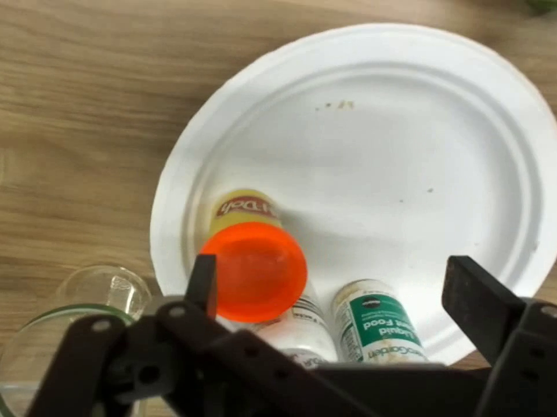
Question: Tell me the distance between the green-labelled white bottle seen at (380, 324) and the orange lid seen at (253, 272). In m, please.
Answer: 0.081 m

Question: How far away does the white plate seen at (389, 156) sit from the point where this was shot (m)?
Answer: 0.230 m

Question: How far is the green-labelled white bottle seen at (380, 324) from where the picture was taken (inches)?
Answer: 8.9 in

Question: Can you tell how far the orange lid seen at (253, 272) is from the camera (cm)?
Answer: 19.1 cm

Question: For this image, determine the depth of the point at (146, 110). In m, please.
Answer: 0.208 m

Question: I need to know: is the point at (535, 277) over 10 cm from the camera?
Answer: yes

